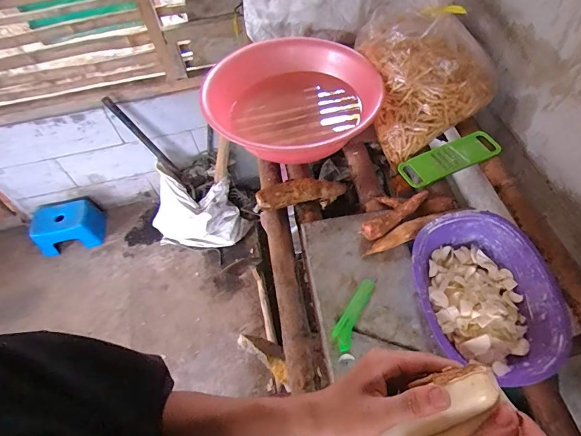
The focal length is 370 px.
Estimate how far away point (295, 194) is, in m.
0.76
